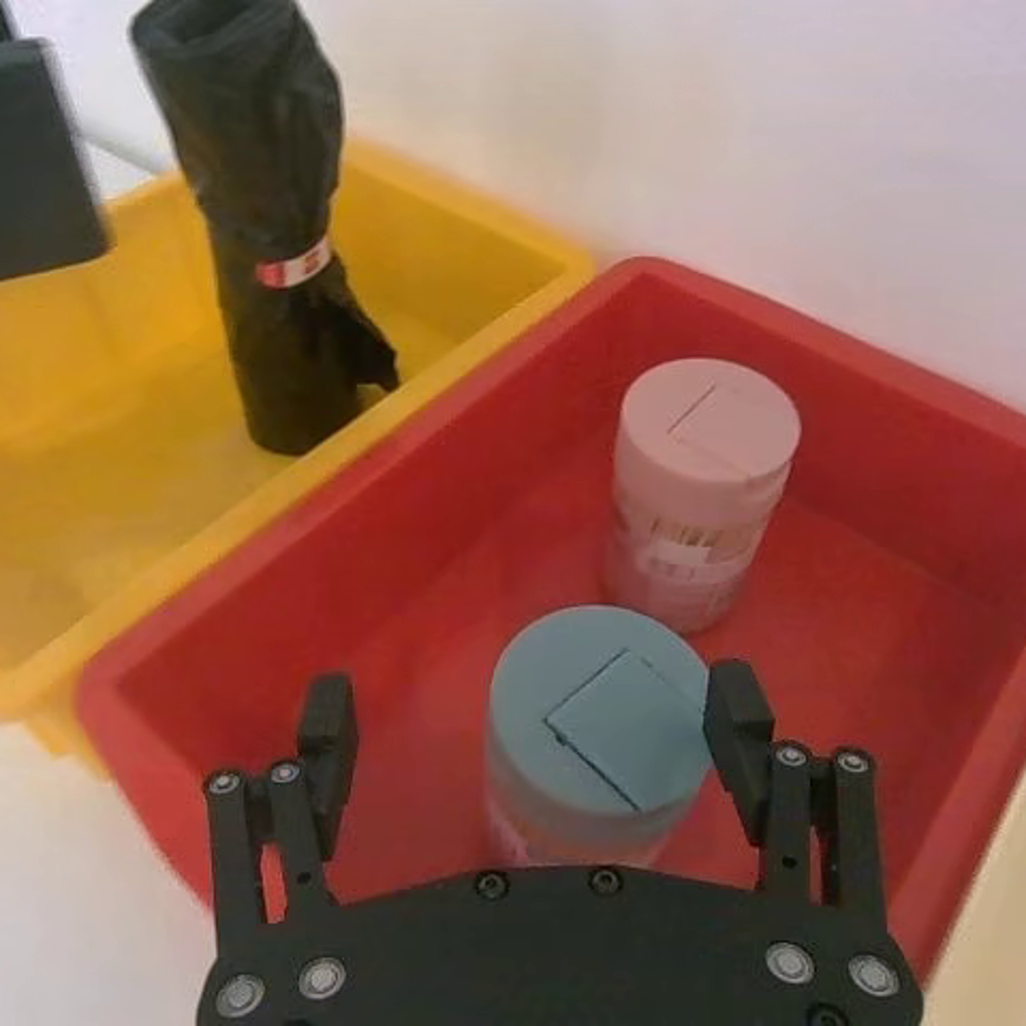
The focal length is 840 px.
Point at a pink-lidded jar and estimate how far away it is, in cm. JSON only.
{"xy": [700, 490], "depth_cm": 22.2}
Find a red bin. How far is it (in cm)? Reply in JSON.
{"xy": [345, 580], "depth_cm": 24.8}
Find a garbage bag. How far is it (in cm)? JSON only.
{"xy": [270, 236], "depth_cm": 25.2}
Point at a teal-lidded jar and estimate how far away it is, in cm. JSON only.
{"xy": [593, 727], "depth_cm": 17.2}
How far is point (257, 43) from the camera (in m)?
0.216
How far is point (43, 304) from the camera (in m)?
0.313
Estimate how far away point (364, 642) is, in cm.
27.6
